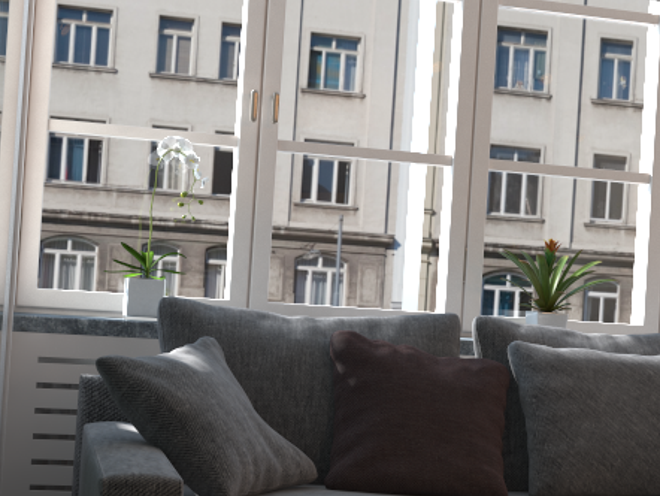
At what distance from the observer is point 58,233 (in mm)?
60171

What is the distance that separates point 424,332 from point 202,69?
187ft

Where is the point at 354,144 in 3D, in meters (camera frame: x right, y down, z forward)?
(1.10, -4.58, 58.47)

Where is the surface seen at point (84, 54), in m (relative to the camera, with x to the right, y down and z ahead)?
(-11.09, -8.73, 60.37)

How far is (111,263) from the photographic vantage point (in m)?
59.9

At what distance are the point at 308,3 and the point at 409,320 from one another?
186 feet

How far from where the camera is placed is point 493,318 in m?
3.64

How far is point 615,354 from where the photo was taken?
3.55 m

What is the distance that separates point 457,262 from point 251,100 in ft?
2.71

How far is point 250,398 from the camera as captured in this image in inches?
130

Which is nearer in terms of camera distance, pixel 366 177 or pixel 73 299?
pixel 73 299

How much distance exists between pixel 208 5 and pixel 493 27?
56.7 meters

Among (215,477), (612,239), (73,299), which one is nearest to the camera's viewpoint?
(215,477)

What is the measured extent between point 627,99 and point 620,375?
5147cm

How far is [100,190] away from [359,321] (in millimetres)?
57599

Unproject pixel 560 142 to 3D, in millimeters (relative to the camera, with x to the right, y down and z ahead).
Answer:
(9475, -4315, 54037)

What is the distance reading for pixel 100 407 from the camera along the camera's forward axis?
3395 millimetres

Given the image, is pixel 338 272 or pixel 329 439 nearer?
pixel 329 439

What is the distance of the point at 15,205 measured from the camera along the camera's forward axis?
3433mm

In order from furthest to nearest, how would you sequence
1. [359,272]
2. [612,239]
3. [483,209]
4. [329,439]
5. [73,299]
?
1. [359,272]
2. [612,239]
3. [483,209]
4. [73,299]
5. [329,439]

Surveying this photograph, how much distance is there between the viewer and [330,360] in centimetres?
342

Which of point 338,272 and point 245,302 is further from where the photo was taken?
point 338,272

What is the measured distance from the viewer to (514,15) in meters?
54.8
